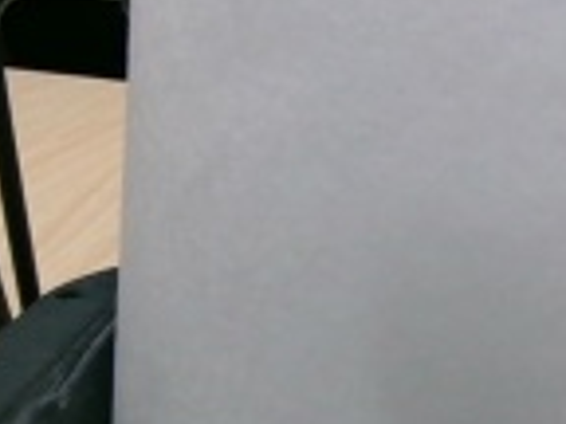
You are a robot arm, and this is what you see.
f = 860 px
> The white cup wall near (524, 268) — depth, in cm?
5.4 cm
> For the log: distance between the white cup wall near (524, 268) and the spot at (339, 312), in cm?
1.3 cm
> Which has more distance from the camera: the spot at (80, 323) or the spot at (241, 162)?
the spot at (80, 323)
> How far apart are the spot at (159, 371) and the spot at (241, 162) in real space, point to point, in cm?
2.0 cm
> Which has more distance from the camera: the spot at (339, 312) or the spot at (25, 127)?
the spot at (25, 127)
